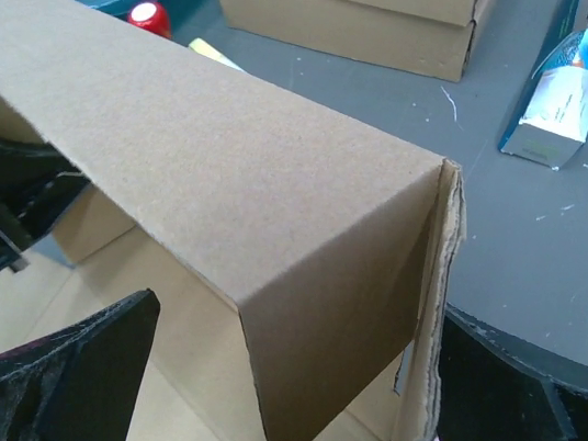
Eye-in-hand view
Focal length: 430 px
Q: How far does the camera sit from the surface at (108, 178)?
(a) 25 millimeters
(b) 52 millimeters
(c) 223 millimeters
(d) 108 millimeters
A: d
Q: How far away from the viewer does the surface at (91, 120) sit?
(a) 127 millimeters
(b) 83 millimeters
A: a
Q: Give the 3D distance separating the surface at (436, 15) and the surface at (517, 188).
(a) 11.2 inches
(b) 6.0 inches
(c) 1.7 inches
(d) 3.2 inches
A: b
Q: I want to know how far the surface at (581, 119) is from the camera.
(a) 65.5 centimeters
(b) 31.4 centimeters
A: b
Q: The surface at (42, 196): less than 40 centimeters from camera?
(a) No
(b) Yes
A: b
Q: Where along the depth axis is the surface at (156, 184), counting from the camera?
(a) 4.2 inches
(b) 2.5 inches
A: a
